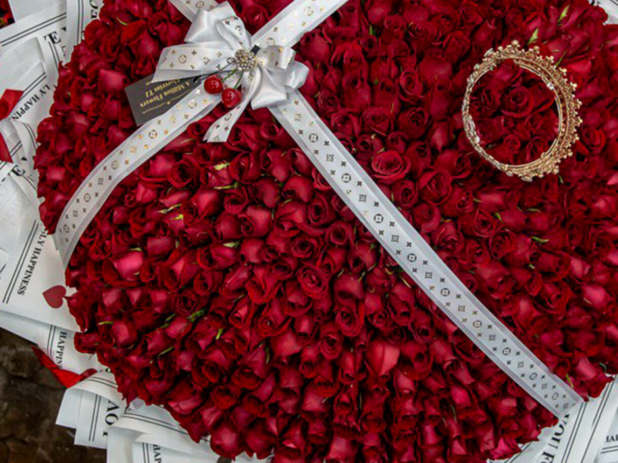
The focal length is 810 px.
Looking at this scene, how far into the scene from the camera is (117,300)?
140cm

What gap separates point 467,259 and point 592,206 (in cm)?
23

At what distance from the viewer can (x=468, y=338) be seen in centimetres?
131

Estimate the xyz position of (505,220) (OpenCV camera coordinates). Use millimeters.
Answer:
(313, -18, 1273)

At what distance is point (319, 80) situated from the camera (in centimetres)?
130

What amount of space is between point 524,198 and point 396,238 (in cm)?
22

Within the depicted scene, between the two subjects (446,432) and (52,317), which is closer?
(446,432)

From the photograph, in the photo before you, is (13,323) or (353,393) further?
(13,323)

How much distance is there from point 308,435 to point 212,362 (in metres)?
0.21

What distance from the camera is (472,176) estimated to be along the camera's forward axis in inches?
50.3

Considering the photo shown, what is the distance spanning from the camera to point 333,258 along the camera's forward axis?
4.23 feet

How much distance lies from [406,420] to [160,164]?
58cm

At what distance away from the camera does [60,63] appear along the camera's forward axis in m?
1.66

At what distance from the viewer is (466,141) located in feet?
4.14

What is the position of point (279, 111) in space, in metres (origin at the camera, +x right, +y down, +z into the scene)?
(-0.05, -0.19, 1.29)

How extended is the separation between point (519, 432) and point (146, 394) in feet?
2.12

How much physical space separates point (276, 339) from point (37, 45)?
819 mm

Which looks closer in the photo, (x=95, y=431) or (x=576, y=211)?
(x=576, y=211)

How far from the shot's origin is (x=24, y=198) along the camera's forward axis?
5.57ft

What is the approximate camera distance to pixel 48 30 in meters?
1.67

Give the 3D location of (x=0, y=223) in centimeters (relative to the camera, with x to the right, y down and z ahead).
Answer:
(-63, -2, 170)
